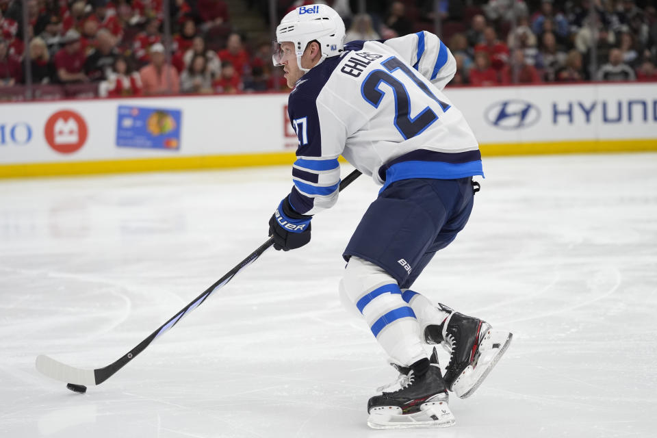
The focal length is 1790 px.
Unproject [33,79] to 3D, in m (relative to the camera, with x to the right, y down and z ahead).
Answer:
(-2.87, -1.36, 17.41)

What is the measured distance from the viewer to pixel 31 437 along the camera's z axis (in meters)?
4.25

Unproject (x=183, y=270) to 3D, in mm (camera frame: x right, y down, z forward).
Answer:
(-664, 237, 8203)

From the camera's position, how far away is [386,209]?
13.9 ft

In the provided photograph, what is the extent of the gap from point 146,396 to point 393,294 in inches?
38.6

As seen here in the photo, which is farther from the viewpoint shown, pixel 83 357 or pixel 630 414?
pixel 83 357

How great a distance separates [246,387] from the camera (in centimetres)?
494

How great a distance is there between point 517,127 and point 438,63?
14153 millimetres

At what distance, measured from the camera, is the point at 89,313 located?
6.76 metres

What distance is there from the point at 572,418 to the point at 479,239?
5.12 m

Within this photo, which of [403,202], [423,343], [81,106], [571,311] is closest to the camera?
[403,202]

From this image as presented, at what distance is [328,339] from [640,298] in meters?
1.44

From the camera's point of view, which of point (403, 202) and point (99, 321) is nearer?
point (403, 202)

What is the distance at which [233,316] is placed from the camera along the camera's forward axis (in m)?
6.53

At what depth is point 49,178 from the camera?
17.1 meters

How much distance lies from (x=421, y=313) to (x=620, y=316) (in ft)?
5.45

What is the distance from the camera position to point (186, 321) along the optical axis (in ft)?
21.0

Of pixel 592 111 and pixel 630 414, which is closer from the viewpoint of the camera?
pixel 630 414

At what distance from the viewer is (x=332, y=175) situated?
432cm

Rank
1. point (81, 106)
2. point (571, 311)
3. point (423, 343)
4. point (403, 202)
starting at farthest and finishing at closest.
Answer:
1. point (81, 106)
2. point (571, 311)
3. point (423, 343)
4. point (403, 202)

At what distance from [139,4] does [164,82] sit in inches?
37.0

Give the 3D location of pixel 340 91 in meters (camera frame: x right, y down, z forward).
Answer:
(0.03, -0.30, 4.22)

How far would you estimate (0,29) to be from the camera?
17250mm
